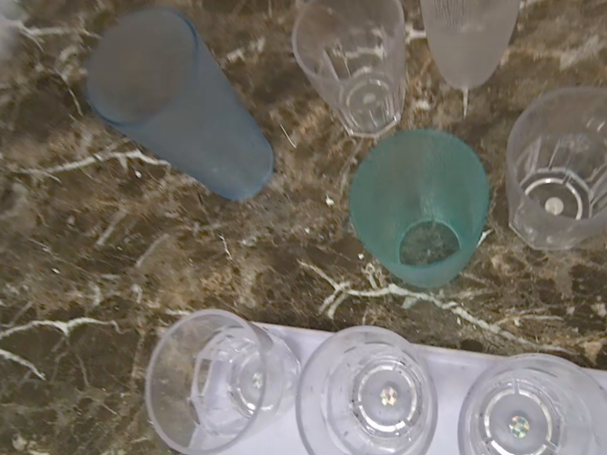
(1) If pixel rows were numbered from the bottom of the photo upward, which of the teal tumbler near column 438, row 216 or the blue tumbler near column 171, row 107 would sit on a lower-numbered row?
a: the blue tumbler
b: the teal tumbler
Solution: b: the teal tumbler
(2) If this photo were printed across a two-page spread, which page would the teal tumbler near column 438, row 216 be on, right or left?
a: left
b: right
Solution: b: right
(3) Would cropping away the right half of this picture keep the blue tumbler near column 171, row 107 in view?
a: yes
b: no
Solution: a: yes
(4) In the horizontal range covered by the teal tumbler near column 438, row 216 and the blue tumbler near column 171, row 107, is the teal tumbler near column 438, row 216 at the left or right end?
a: left
b: right
Solution: b: right
